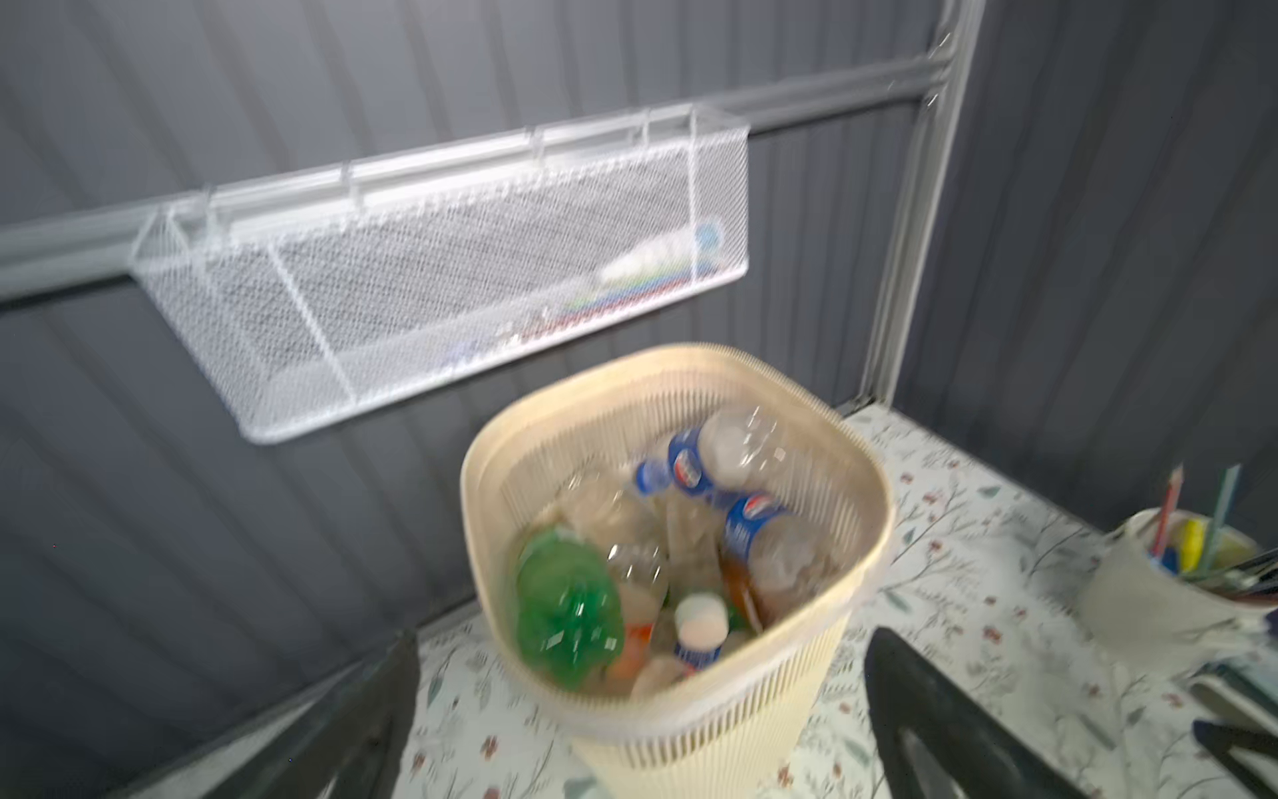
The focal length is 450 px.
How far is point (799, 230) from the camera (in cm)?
57.8
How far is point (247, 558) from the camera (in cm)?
43.4
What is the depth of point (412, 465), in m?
0.474
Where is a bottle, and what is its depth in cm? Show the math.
Position in the image: (774, 542)
Endpoints: (746, 567), (815, 528)
Size in the image = √((815 - 746)² + (567 - 528)²) = 79 px
True size ≈ 5.8 cm
Depth = focal length · true size / size in the image = 450 · 5.8 / 79 = 33.0 cm
